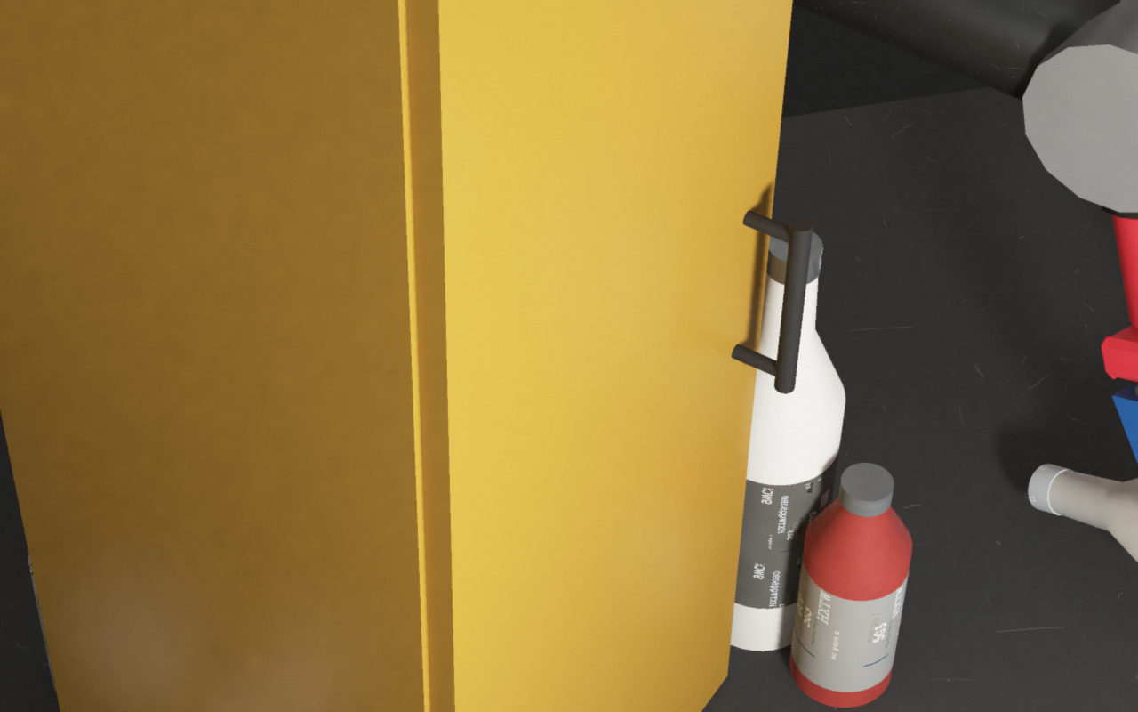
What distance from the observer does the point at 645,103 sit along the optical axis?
108.5 cm

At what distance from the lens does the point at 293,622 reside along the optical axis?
3.905 ft

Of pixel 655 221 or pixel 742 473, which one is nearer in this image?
pixel 655 221

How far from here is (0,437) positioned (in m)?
1.68

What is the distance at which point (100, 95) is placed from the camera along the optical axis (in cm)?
102.1

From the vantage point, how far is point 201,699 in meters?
1.29

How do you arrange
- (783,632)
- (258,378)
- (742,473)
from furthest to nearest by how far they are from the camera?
(783,632) → (742,473) → (258,378)

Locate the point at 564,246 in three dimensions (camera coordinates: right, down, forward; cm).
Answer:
(-0.2, -4.6, 106.9)

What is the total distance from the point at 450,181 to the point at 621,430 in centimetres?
29.3

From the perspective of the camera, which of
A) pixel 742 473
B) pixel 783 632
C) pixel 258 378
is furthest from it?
pixel 783 632

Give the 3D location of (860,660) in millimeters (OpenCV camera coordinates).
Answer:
(172, 180, 1502)

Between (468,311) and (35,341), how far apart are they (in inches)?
10.09

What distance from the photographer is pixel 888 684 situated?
1546 mm

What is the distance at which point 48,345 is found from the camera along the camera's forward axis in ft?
3.80

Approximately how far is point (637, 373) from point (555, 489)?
0.244 feet

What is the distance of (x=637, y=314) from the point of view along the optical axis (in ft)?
3.85

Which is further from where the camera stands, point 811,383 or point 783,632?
point 783,632

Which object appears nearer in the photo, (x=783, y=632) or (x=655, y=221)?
(x=655, y=221)

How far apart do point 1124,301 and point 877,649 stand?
16.50 inches

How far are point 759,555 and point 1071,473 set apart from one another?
23.0 centimetres

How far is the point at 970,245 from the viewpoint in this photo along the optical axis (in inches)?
72.23

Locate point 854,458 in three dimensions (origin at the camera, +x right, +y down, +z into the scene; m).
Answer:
(0.189, 0.068, 1.681)

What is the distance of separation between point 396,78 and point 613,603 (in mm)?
458
